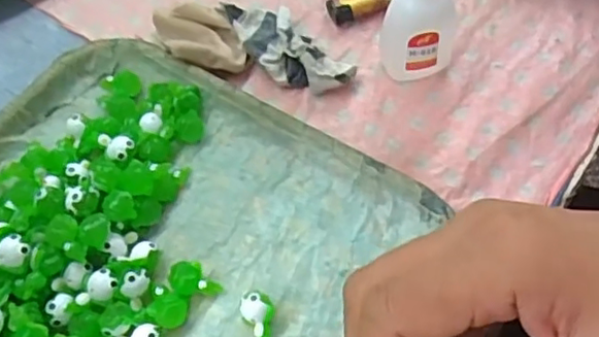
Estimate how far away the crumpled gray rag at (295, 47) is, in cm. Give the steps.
Opposite edges: (227, 4), (332, 91)
Real size ≈ 8.4 cm
Apparent size = √((332 - 227)² + (91 - 4)²) = 136 px
Focal length ≈ 660 px
Depth = focal length × real size / apparent size = 660 × 8.4 / 136 = 40.8 cm
